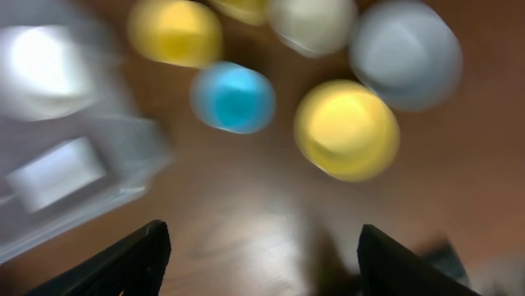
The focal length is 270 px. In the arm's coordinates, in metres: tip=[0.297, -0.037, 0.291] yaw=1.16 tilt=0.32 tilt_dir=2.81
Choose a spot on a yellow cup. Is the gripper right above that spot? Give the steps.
Yellow cup: at (347, 131)
Where the gripper would land: (266, 147)
Gap right in the picture ≈ 0.117 m
Gap up in the picture ≈ 0.026 m
Picture right, in the arm's axes = (cos(yaw), sin(yaw)) = (cos(1.16), sin(1.16)) = (0.399, 0.917)
Picture up, in the arm's axes = (-sin(yaw), cos(yaw)) = (-0.917, 0.399)
Move = gap right × picture right + gap up × picture up = 0.117 × (0.399, 0.917) + 0.026 × (-0.917, 0.399) = (0.023, 0.118) m
Target = tip + move = (0.297, -0.037) + (0.023, 0.118) = (0.320, 0.081) m
Distance to move = √(0.023² + 0.118²) = 0.120 m
Lined up (within 0.02 m)? 0.120 ≥ 0.02, so no
